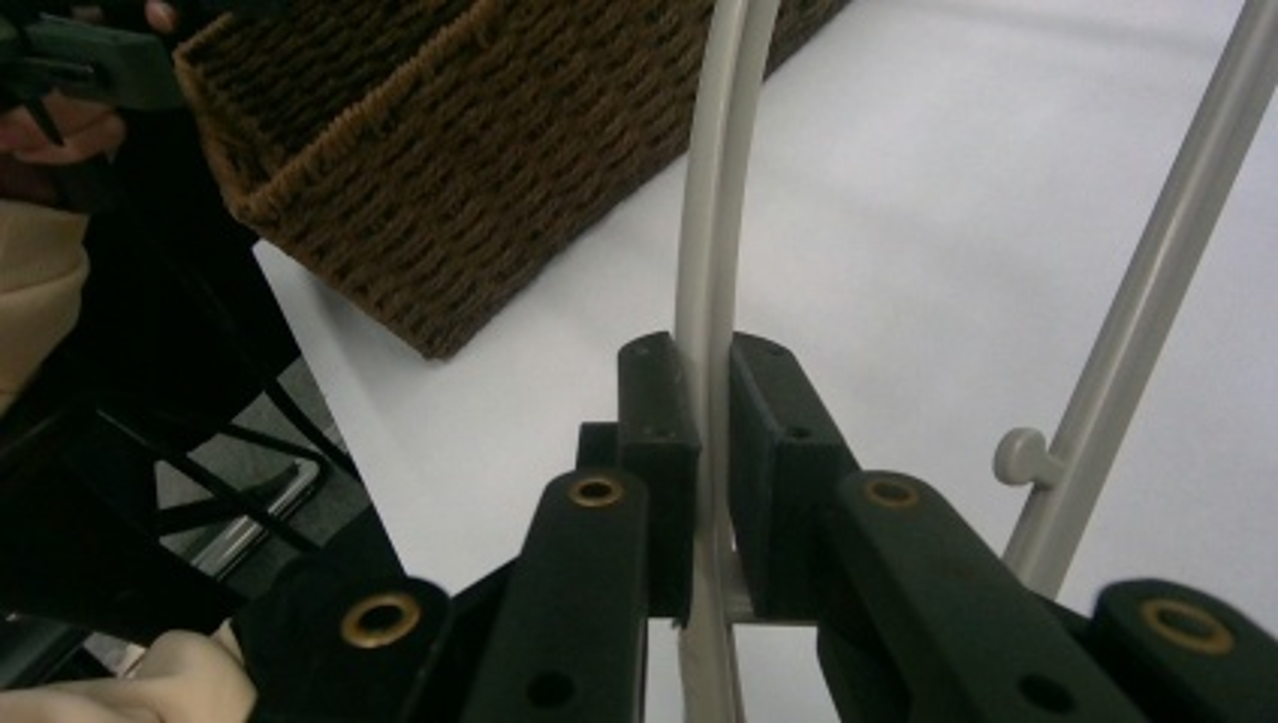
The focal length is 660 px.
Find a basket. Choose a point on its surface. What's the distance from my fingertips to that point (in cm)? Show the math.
Where the fingertips would meet: at (689, 399), depth ≈ 11.2 cm
Basket: at (432, 131), depth ≈ 26.9 cm
Ahead = object depth − fingertip depth = 26.9 − 11.2 = 15.7 cm
Right of the fingertips ≈ -9.3 cm
Down from the fingertips ≈ -10.1 cm
Distance = √(ahead² + right² + down²) = √(15.7² + (-9.3)² + (-10.1)²) = 20.9 cm
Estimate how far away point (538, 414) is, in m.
0.296
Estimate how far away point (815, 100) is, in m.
0.317
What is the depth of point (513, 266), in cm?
32.6
